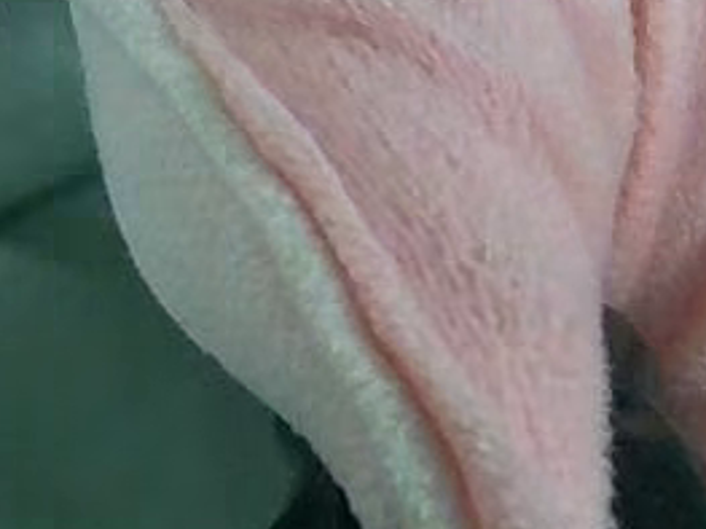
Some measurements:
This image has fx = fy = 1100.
Question: Let me check the distance from the surface at (x=492, y=216) to the surface at (x=632, y=106). Roughly is fine. Spell it out.
Answer: four centimetres

Question: The surface at (x=339, y=337) is less than 9 centimetres from camera, true? (yes/no)
Answer: yes

Question: How far away from the viewer does the surface at (x=159, y=272) sit? Roughly is fine. Spell it out.
Answer: seven centimetres

